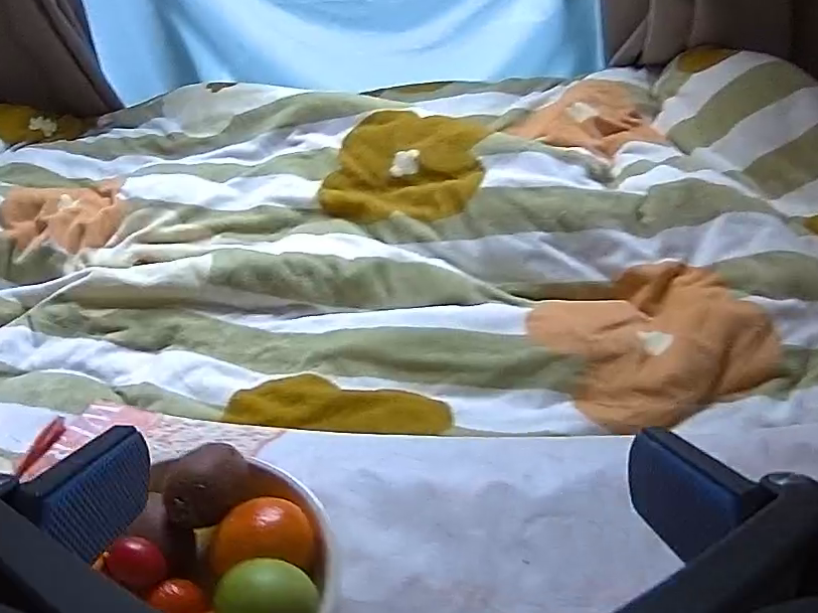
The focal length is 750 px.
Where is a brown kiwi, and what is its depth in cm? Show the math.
Position in the image: (207, 479)
Edge pixels: (178, 460), (228, 512)
Apparent size = sqrt((228 - 178)**2 + (512 - 460)**2) = 72 px
Actual size ~ 4.2 cm
Distance = focal length * actual size / apparent size = 750 * 4.2 / 72 = 43.8 cm
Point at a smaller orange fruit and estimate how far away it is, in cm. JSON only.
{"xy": [258, 528], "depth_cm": 39.1}
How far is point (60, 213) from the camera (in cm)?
115.7
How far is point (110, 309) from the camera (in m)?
1.001
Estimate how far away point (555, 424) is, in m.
0.710
